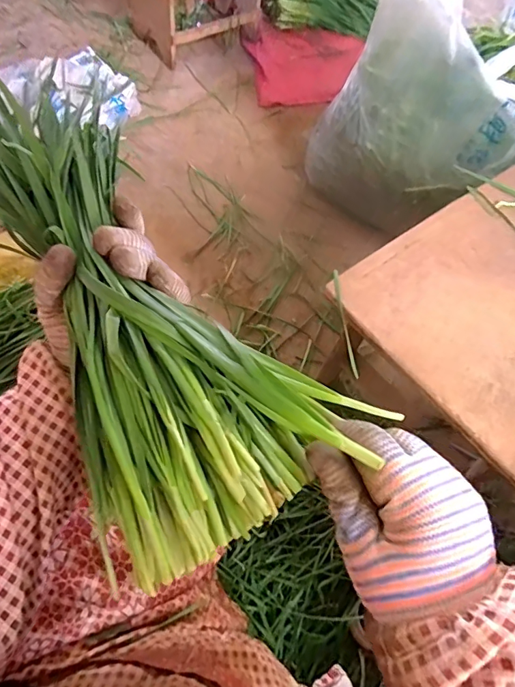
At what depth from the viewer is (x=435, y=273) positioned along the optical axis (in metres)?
0.670

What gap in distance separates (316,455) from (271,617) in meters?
0.586

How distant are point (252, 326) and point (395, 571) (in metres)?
0.805

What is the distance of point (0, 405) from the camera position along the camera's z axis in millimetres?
310

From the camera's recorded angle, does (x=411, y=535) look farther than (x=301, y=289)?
No

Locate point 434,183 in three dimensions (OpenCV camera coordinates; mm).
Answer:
(359, -329, 973)

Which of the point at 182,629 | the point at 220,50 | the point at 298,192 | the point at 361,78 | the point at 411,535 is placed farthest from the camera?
the point at 220,50

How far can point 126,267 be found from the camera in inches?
11.26

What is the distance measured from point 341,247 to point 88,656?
0.984 meters

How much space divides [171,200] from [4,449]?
39.79 inches

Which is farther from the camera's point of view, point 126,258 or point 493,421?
point 493,421

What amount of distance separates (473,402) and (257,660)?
370 mm

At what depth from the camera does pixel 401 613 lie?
0.737ft

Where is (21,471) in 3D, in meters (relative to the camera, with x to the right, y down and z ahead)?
(-0.156, 0.084, 0.299)

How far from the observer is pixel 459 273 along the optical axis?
0.676 metres

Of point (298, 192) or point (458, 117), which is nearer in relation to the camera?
point (458, 117)

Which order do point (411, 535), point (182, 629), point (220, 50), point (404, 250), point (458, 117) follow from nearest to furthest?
point (411, 535) < point (182, 629) < point (404, 250) < point (458, 117) < point (220, 50)

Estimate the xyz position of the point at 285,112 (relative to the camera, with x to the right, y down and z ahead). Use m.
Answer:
(0.085, -0.723, 1.453)

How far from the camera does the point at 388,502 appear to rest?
0.749 feet

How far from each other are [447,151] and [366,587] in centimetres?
90.6

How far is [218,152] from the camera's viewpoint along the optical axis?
1.312 metres

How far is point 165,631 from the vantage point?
379 millimetres

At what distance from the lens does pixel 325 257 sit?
112.4cm
